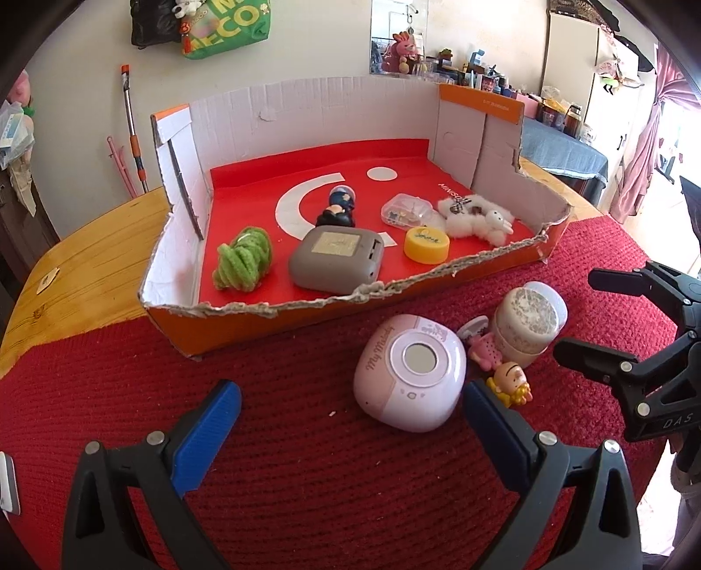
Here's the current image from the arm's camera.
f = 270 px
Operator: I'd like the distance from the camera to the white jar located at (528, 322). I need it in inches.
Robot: Roughly 4 in
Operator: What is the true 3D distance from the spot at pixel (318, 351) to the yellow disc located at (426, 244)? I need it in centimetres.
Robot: Roughly 8 cm
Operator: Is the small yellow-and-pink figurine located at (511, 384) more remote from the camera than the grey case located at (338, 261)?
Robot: No
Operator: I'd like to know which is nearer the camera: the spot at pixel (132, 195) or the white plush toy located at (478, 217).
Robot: The white plush toy located at (478, 217)
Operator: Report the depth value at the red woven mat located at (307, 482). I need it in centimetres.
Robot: Roughly 8 cm
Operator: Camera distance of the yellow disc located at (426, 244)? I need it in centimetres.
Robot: Roughly 14 cm
